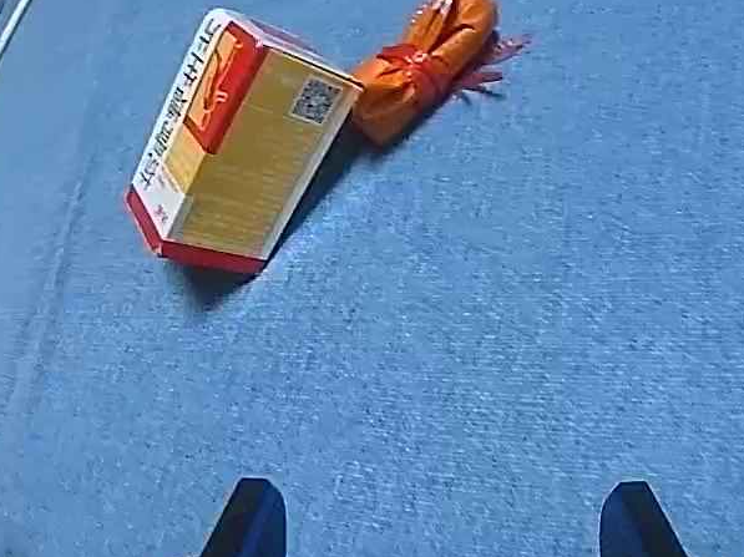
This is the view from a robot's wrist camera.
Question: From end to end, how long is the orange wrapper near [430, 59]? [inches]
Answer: 2.8 inches

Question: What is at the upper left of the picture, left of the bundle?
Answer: A printed carton

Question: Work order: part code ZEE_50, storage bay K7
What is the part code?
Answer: ZEE_50

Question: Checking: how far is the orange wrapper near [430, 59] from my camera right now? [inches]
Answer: 10.5 inches

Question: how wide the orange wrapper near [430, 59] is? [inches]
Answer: 1.2 inches

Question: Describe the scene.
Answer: Two items rest on a blue fabric surface: a red, yellow and white box, and a shiny orange bundle tied with red. The box has a QR code and dark printed characters. Two dark gripper tips show at the bottom edge.

